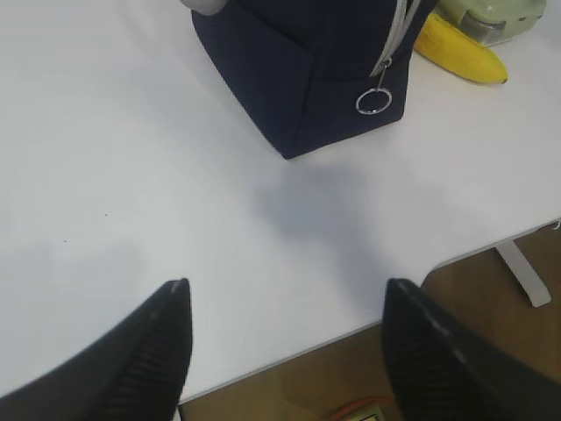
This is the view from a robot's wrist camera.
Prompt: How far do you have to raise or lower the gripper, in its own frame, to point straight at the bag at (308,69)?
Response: up: 45 millimeters

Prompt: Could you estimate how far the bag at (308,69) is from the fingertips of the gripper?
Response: around 242 millimeters

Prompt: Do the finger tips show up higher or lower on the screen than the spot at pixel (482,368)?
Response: higher

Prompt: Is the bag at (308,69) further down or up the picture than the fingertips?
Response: up

